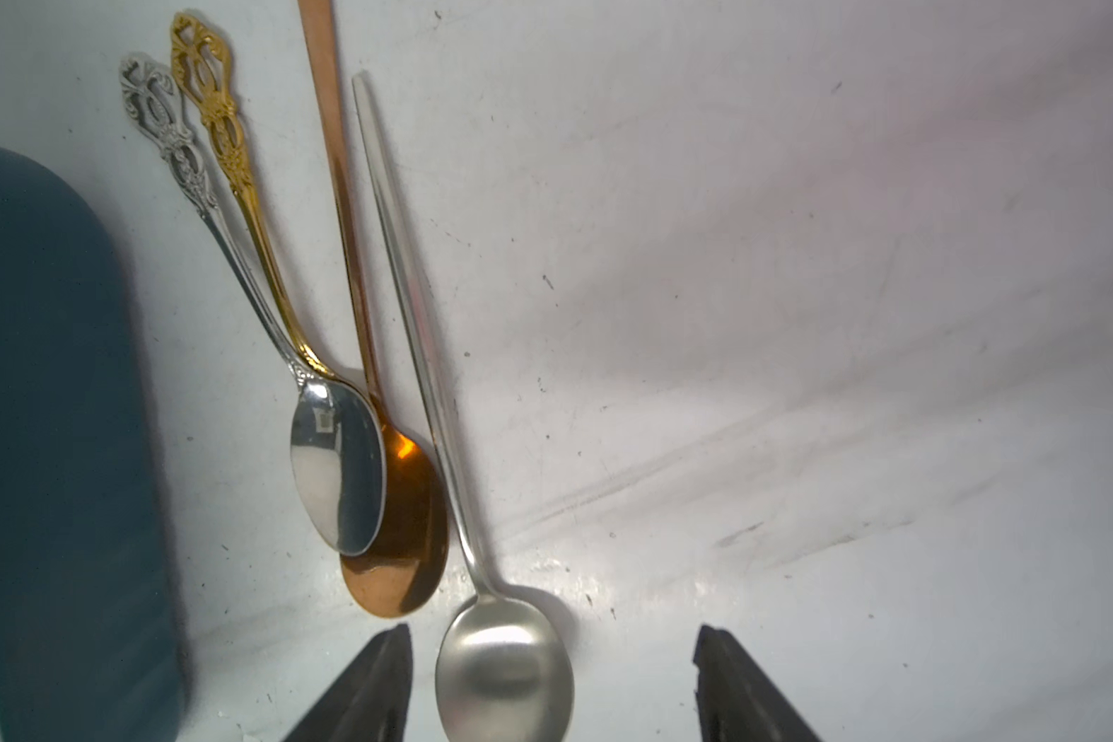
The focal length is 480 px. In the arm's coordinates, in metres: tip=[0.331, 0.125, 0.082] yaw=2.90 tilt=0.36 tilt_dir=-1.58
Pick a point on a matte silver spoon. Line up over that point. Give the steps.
Matte silver spoon: pixel (505, 685)
Where the gripper would land: (572, 520)
Offset right in the image ≈ -0.022 m
Offset up in the image ≈ -0.054 m
Image right, in the arm's axes = (cos(yaw), sin(yaw)) = (cos(2.90), sin(2.90)) = (-0.971, 0.239)
Image up, in the arm's axes = (-sin(yaw), cos(yaw)) = (-0.239, -0.971)
Move = offset right × image right + offset up × image up = -0.022 × (-0.971, 0.239) + (-0.054) × (-0.239, -0.971) = (0.034, 0.047) m
New position = tip + move = (0.331, 0.125) + (0.034, 0.047) = (0.365, 0.172) m
Length of the move = √(0.034² + 0.047²) = 0.058 m
Lined up before moving (within 0.02 m)? 0.058 ≥ 0.02, so no
